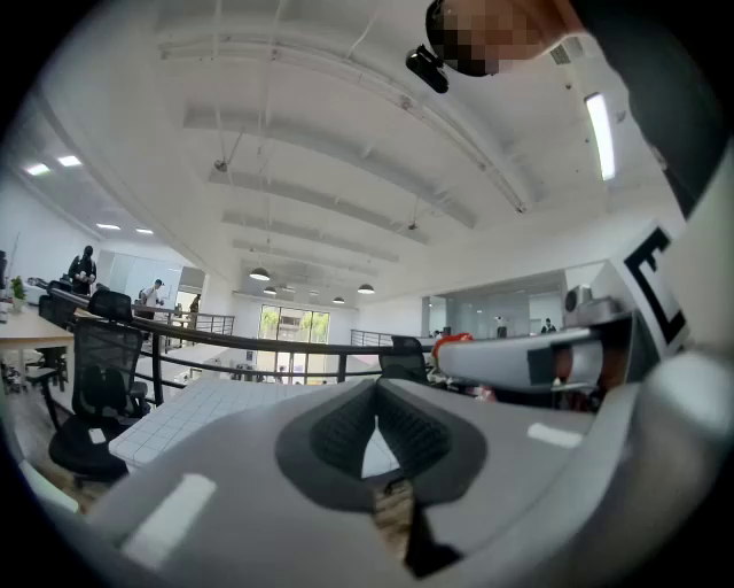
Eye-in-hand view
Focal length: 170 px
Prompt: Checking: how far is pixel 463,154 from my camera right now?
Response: 67.6in

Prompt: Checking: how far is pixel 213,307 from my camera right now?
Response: 172.8in

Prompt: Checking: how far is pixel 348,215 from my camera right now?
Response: 142.1in

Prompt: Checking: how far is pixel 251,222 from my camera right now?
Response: 150.9in

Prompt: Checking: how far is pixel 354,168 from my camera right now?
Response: 95.7in

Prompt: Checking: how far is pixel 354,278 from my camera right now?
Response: 272.0in

